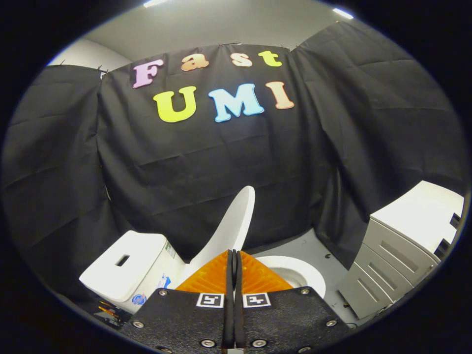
> How far from the camera would you say the tank at x=129, y=265 is, in inches?
12.4 inches
> How much distance lies between point x=242, y=89 and the tank at x=129, y=265, point to point, in inches?
54.0 inches
> Say the depth of point x=271, y=184. Use inches.
47.6 inches
